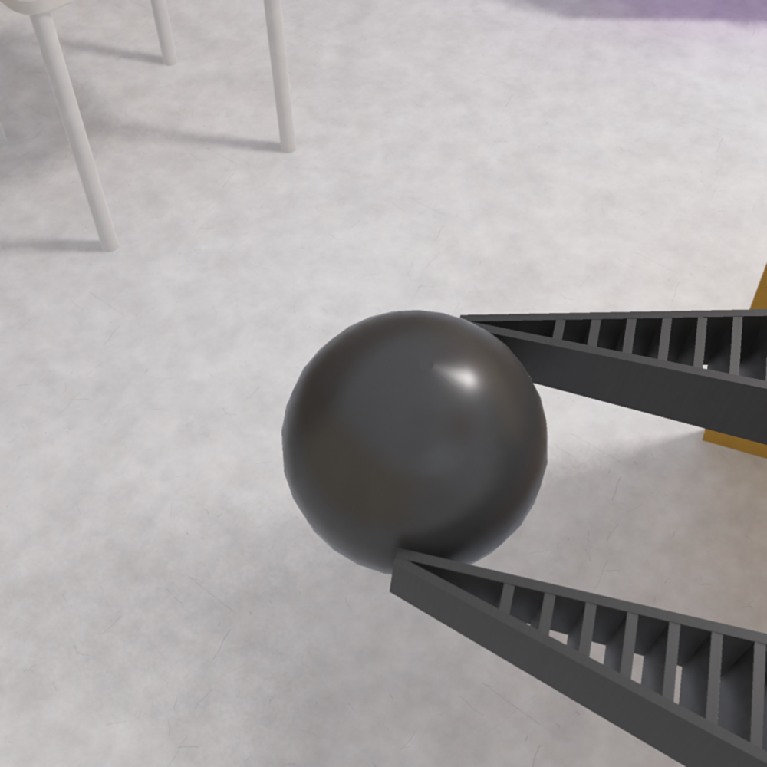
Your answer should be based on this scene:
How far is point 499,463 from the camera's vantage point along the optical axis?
231 millimetres

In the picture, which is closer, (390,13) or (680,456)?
(680,456)

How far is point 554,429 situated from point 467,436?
125.0cm

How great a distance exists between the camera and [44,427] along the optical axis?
147.6 cm

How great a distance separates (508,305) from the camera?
63.45 inches

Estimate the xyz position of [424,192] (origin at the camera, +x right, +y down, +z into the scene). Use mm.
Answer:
(71, -333, 1788)

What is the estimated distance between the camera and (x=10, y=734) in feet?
3.911

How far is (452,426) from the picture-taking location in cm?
22.7

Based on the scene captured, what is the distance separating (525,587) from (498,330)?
7.3 centimetres

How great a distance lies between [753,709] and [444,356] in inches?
3.90

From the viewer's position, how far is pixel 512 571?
1315 millimetres

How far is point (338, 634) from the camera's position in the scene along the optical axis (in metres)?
1.263

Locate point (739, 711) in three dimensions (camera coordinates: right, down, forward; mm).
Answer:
(76, 70, 220)

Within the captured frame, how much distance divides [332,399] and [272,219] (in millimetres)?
1552

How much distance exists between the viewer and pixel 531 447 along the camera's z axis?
0.783 feet

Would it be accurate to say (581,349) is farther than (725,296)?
No

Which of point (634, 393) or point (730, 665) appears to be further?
point (634, 393)
